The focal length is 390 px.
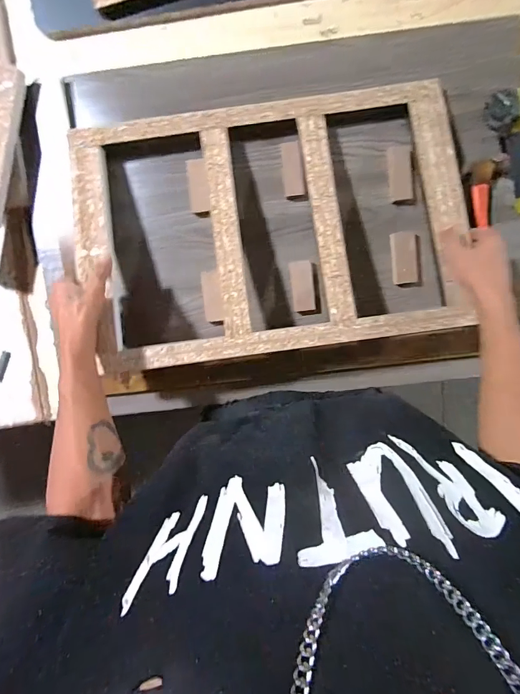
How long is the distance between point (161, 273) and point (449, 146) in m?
0.476

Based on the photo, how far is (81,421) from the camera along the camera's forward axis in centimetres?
43.6

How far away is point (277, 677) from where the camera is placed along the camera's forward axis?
0.180 m

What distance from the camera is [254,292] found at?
645 millimetres

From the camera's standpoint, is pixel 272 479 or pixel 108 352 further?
pixel 108 352

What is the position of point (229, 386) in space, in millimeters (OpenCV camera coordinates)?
(-54, 69, 684)

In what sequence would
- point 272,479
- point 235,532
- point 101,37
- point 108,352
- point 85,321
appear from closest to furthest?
1. point 235,532
2. point 272,479
3. point 85,321
4. point 108,352
5. point 101,37

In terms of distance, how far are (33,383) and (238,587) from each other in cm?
60.1

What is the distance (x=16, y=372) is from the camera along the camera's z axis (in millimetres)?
677

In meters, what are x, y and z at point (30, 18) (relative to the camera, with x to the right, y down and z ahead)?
(-0.351, -0.502, 0.597)

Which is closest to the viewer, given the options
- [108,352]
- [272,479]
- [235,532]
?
[235,532]

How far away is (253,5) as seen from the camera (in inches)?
23.49

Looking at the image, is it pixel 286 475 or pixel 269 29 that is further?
pixel 269 29

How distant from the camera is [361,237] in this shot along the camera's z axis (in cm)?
63.4

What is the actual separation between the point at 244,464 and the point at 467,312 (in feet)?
1.264

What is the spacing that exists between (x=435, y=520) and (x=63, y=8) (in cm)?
81.8

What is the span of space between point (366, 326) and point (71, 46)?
0.621m

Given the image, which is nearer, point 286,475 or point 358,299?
point 286,475

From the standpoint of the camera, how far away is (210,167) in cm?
57.9

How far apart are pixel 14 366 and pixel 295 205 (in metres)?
0.548

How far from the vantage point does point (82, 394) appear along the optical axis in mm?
455

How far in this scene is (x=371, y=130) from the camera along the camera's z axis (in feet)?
1.985

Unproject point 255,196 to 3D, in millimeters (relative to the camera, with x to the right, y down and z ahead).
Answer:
(-6, -239, 623)
